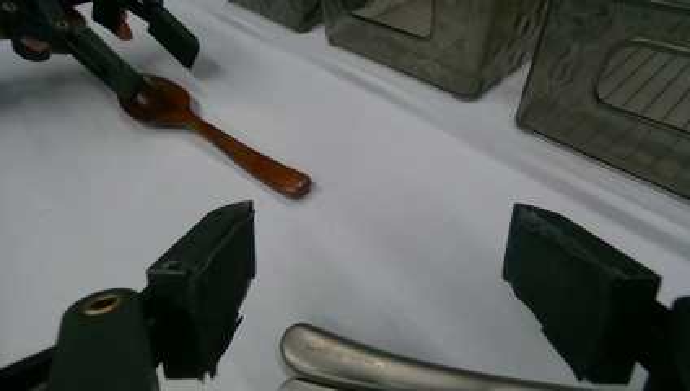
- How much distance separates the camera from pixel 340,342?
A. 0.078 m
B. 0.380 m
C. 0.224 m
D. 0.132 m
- D.
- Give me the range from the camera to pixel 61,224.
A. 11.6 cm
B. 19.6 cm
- B.
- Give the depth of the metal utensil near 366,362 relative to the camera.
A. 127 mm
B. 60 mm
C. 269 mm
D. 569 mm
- A.
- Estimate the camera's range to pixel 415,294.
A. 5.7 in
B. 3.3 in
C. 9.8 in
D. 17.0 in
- A.
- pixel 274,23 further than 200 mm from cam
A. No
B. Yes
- B.
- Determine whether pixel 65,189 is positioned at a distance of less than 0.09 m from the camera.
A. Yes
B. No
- B.
